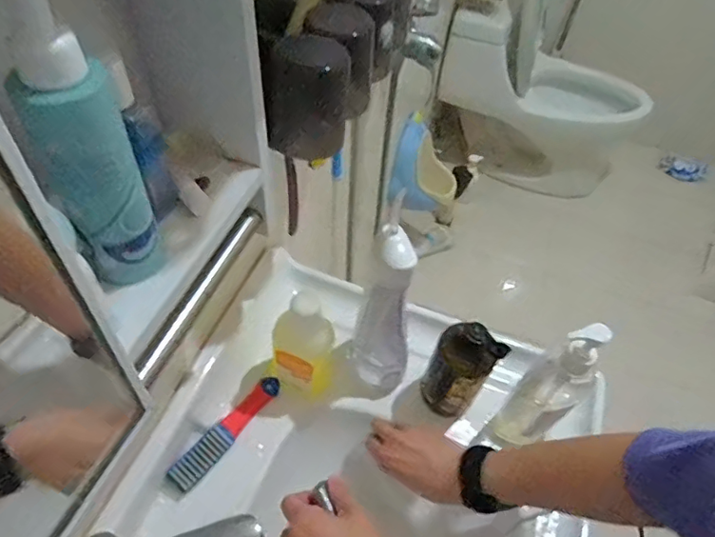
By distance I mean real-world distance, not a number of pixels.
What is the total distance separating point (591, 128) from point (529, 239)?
0.444m

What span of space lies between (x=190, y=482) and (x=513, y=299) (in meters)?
1.610

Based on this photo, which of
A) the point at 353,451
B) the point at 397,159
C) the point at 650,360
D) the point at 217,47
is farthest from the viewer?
the point at 650,360

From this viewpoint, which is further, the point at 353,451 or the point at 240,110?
the point at 353,451

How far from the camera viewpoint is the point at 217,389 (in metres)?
0.616

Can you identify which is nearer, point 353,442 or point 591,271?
point 353,442

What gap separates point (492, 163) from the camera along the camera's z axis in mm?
1965

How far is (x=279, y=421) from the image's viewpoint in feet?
2.042

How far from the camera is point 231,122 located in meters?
0.388

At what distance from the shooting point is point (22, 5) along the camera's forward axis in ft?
0.729

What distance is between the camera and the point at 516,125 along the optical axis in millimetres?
1861

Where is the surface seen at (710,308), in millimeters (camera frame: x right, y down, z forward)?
(1162, 130, 1738)

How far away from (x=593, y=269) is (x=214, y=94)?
192.0 cm

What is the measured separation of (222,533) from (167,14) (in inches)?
15.68

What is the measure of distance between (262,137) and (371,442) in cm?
36.7

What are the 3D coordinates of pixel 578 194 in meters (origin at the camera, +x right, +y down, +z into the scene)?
(0.853, -0.284, 2.048)

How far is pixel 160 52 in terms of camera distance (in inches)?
14.34

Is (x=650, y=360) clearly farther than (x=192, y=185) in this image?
Yes

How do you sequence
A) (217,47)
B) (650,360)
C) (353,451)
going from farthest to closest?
(650,360) → (353,451) → (217,47)

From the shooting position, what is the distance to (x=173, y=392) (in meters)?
0.586

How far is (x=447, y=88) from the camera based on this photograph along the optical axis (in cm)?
179.6

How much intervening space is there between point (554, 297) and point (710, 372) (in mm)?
561

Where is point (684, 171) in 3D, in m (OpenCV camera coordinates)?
(1.261, -0.372, 2.042)
